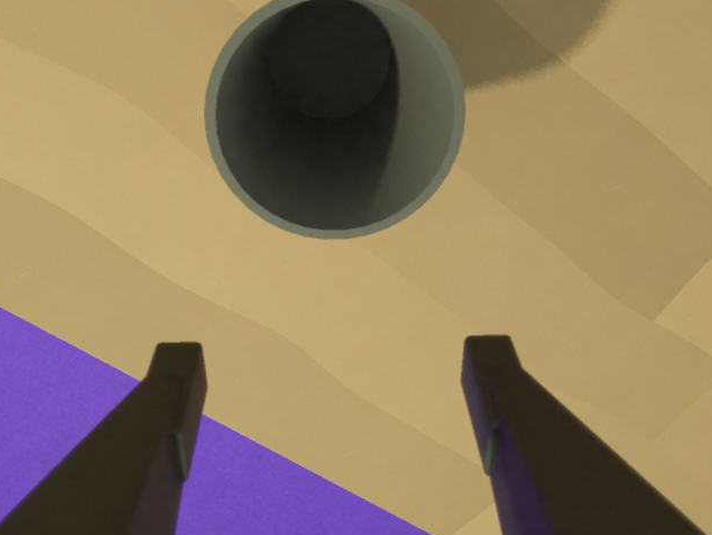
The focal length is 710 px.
The distance from the camera to the cup seen at (x=335, y=113) is 26.5cm.
From the viewpoint of this photo, the spot at (x=71, y=109) is 26.3cm away.
In this image, the depth of the spot at (x=140, y=167) is roughly 27.5cm.
The camera sees the spot at (x=217, y=201) at a depth of 28.4cm.
